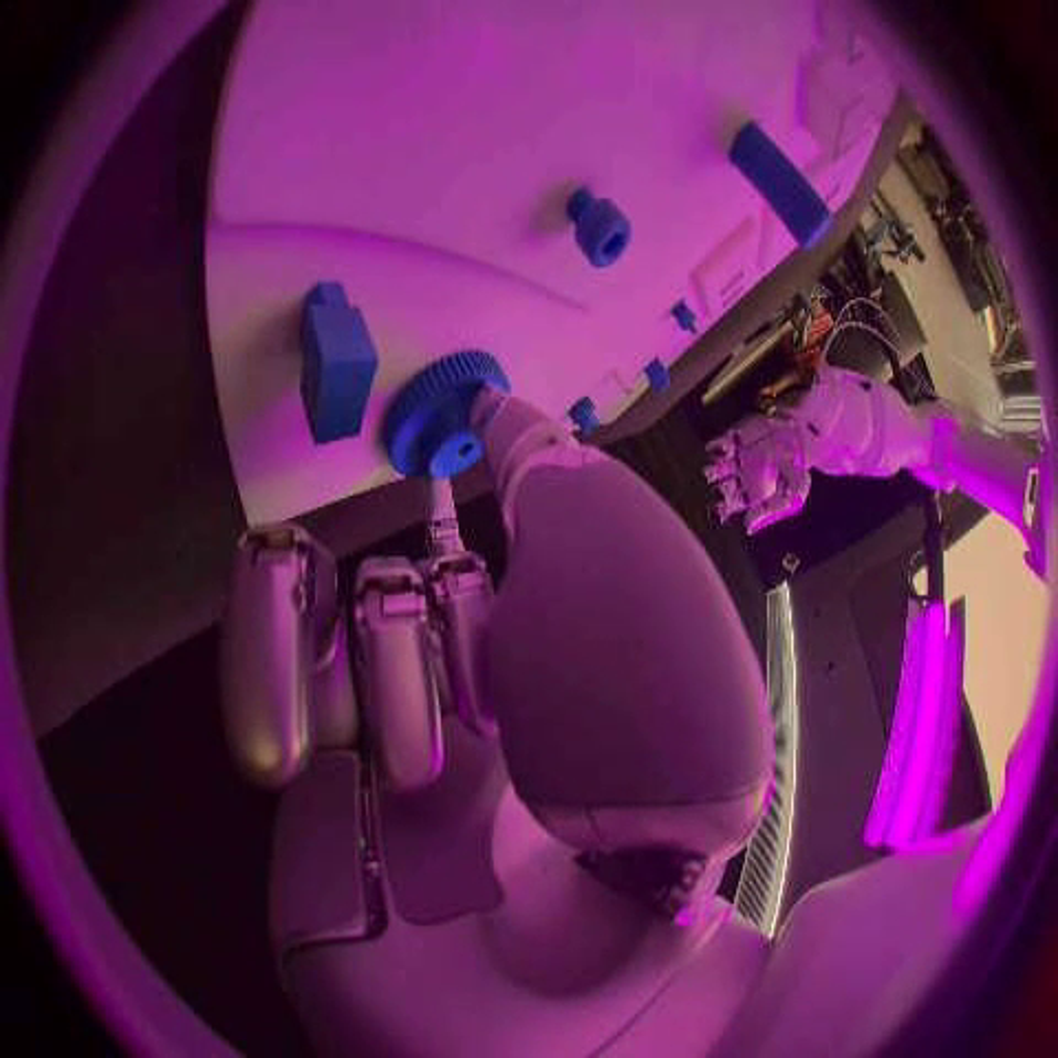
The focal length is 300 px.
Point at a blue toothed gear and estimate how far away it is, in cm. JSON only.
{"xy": [441, 411], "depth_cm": 10.9}
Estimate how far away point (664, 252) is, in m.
0.106
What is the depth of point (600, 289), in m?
0.108
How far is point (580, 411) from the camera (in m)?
0.233
